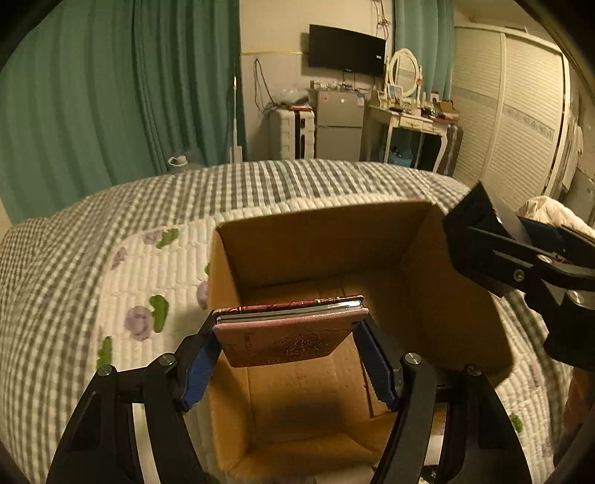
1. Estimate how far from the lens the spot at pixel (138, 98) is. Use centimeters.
132.3
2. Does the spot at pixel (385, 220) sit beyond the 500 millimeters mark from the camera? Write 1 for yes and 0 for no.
0
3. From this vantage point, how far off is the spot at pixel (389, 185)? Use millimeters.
440
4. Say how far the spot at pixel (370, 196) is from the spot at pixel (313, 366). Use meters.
0.310
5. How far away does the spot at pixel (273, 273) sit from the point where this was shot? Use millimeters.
244
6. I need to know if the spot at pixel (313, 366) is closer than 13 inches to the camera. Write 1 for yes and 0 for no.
1
